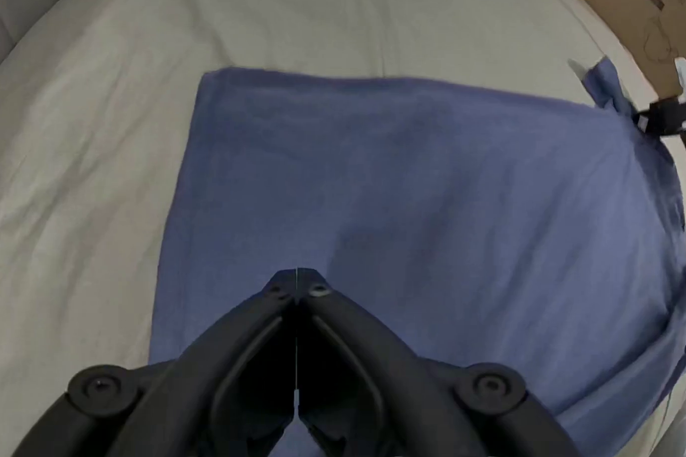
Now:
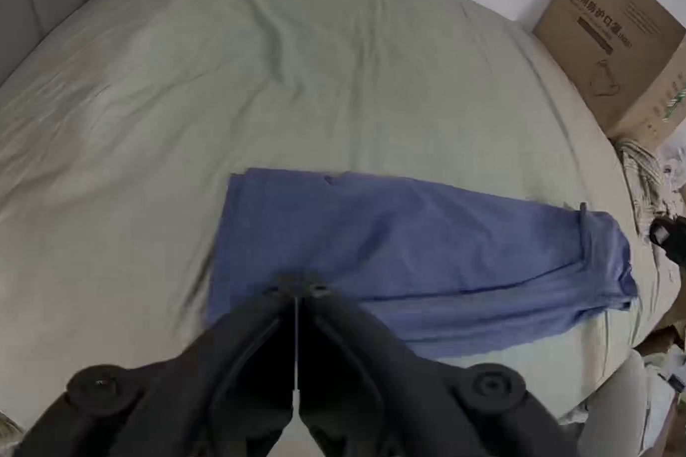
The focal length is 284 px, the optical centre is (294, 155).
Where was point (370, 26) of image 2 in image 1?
[378, 4]
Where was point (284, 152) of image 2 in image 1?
hidden
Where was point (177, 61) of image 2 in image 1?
[71, 140]
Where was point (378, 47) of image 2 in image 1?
[397, 40]
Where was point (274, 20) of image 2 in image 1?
[220, 24]
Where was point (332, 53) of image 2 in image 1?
[316, 68]
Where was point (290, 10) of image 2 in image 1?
[249, 1]
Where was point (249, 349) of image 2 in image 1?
on the gripper
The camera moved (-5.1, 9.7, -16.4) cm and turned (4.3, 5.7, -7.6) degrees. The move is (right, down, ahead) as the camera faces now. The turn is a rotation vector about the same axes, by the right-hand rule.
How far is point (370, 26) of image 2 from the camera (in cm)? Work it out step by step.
Same point in image 1: (378, 4)
Lens distortion: too large to triangulate
Estimated depth ≈ 47.6 cm
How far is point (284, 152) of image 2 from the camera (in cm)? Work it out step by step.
Same point in image 1: hidden, so can't triangulate
Estimated depth ≈ 28.0 cm
